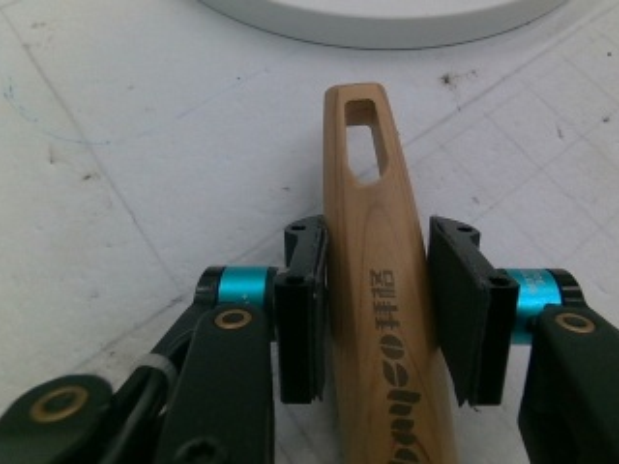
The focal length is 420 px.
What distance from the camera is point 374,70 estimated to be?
0.456ft

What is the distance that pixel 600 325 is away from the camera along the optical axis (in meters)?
0.06

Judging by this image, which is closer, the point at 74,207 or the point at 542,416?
the point at 542,416

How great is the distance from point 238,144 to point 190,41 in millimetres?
45

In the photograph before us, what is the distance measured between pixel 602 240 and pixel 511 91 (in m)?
0.06

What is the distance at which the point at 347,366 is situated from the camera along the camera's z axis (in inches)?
3.06

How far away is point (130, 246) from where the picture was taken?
0.12 meters

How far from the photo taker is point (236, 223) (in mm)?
121

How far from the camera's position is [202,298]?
7.8 centimetres

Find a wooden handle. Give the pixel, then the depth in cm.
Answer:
(366, 194), 8.5 cm

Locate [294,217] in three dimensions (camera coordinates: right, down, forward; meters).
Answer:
(-0.004, -0.004, 0.121)

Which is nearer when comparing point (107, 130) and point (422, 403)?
point (422, 403)

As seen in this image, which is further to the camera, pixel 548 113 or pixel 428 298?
pixel 548 113

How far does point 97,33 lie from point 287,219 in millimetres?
96

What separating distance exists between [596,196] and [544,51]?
56mm

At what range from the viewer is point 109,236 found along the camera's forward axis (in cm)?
12.1

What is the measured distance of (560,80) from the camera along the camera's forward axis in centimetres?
13.5

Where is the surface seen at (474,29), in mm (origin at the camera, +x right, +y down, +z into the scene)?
(56, -69, 139)
